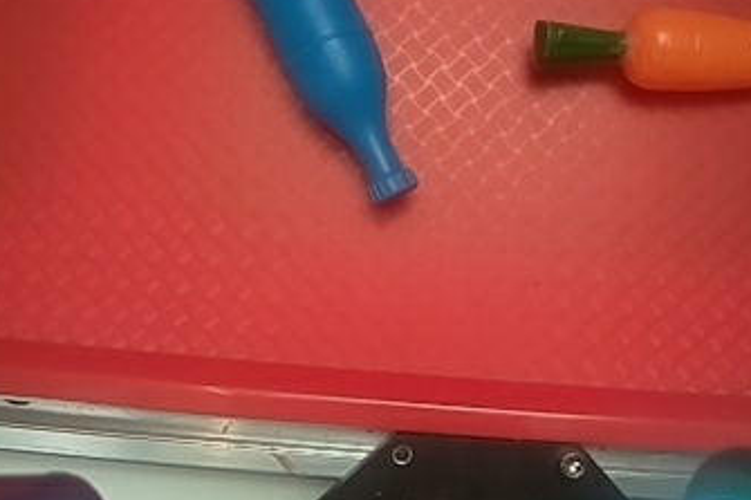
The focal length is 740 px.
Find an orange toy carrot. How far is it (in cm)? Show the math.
Location: (669, 50)
Opposite edges: (701, 12), (701, 90)
Apparent size = 90 − 12 = 78 px
Actual size ≈ 2.8 cm
Distance from the camera = focal length × actual size / apparent size = 740 × 2.8 / 78 = 26.6 cm
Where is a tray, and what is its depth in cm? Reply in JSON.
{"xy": [99, 211], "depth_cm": 27.9}
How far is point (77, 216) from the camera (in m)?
0.279
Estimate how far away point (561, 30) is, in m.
0.257
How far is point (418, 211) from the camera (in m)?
0.276
